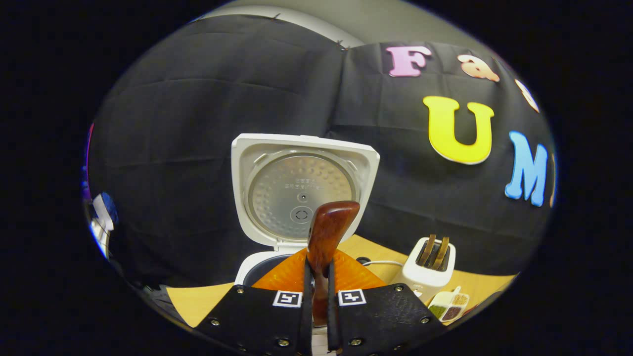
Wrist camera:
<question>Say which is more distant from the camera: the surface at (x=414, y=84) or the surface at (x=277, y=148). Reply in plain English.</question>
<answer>That's the surface at (x=414, y=84).</answer>
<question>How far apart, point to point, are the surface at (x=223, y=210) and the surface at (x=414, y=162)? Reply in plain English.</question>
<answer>0.983 m or so.</answer>
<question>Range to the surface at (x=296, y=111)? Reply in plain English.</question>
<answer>Close to 0.783 m.</answer>
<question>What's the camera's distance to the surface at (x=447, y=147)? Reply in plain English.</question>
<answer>About 0.459 m.</answer>
